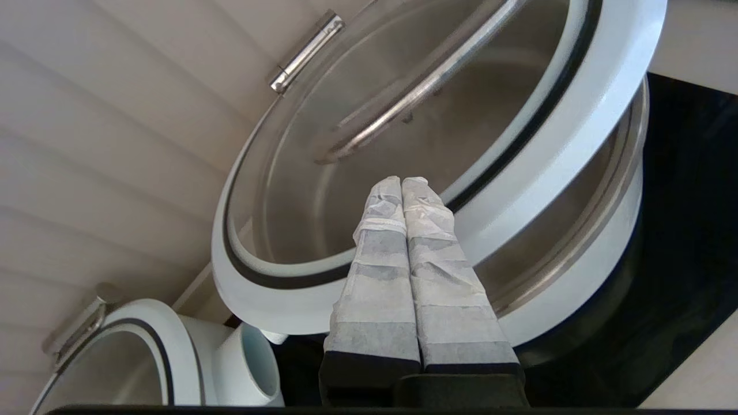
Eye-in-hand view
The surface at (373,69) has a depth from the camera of 15in.
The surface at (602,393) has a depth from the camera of 10in.
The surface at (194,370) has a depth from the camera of 12in.
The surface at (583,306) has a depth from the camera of 11in.
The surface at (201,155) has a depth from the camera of 19in.
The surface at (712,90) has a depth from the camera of 12in.
